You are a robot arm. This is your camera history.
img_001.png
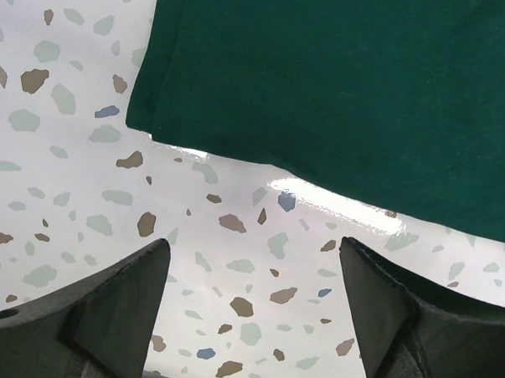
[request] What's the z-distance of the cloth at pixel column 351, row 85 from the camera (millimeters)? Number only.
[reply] 201
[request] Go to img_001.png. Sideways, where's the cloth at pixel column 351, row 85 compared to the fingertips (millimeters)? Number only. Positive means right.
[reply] +57
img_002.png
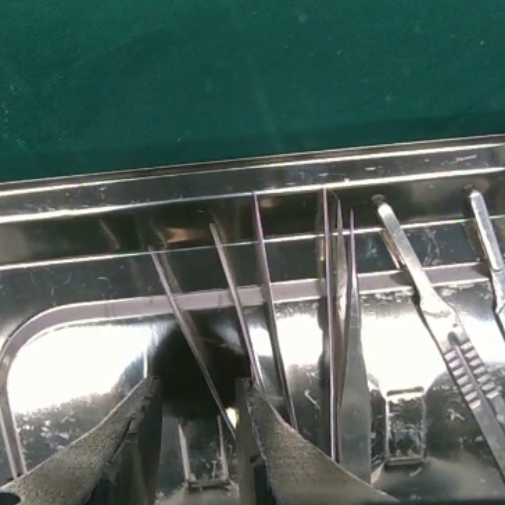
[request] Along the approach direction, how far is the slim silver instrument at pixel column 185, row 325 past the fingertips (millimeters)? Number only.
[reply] 13
